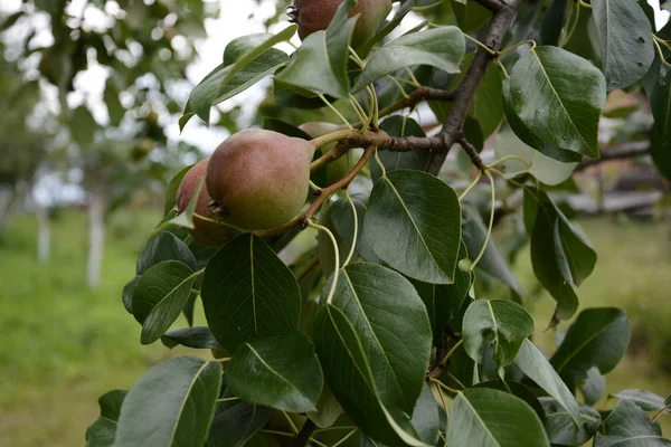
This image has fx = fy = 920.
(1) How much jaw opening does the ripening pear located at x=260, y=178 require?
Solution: 53 mm
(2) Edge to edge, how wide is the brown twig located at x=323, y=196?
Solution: 6 mm
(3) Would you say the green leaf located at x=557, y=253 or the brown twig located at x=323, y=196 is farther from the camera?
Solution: The green leaf
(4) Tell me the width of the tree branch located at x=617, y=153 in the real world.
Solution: 14 mm
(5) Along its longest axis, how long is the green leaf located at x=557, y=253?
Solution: 80 mm
